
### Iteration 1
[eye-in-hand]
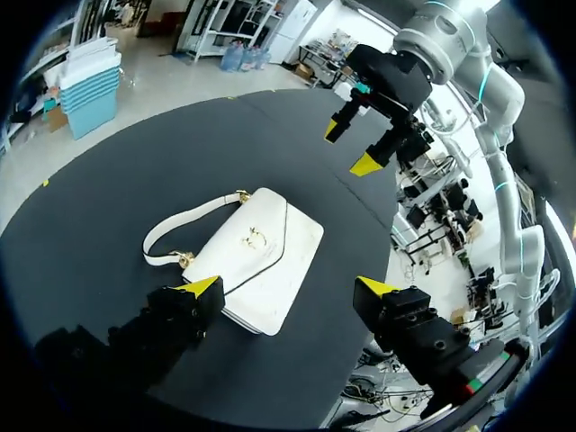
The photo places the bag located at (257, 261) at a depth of 237mm.
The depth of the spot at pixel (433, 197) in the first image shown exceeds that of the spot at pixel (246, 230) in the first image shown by 1562mm.

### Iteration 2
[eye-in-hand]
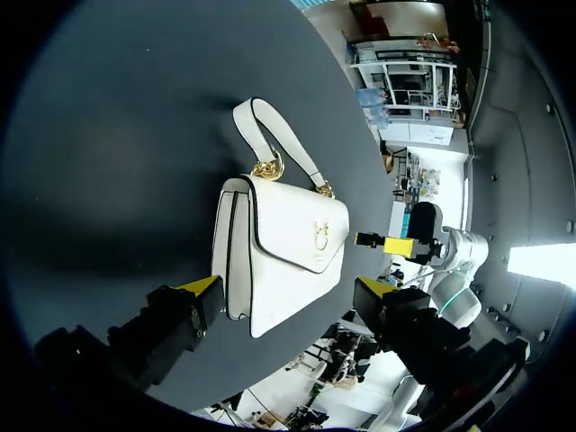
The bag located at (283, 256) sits 158mm from the camera.
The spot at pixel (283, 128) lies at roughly 201mm from the camera.
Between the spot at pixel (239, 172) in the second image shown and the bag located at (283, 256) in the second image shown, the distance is 90mm.

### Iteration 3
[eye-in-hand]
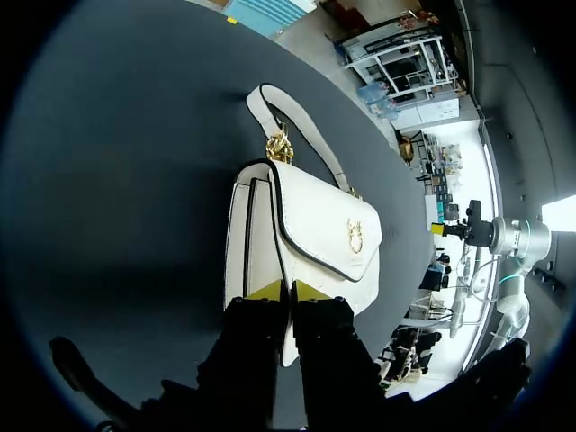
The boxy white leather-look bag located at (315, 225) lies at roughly 135mm from the camera.
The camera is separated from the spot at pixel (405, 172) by 691mm.
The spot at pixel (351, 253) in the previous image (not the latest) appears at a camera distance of 533mm.
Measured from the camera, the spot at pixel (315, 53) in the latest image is 1868mm away.
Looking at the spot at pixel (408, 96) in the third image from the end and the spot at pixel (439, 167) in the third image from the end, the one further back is the spot at pixel (439, 167) in the third image from the end.
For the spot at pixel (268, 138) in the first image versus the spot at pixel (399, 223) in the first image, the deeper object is the spot at pixel (399, 223) in the first image.
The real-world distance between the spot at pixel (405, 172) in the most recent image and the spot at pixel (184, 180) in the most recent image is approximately 824mm.
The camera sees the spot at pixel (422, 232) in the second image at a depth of 289mm.
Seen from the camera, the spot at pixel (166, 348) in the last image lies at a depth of 101mm.
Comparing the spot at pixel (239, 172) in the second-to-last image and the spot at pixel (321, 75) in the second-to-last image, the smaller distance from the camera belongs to the spot at pixel (239, 172) in the second-to-last image.
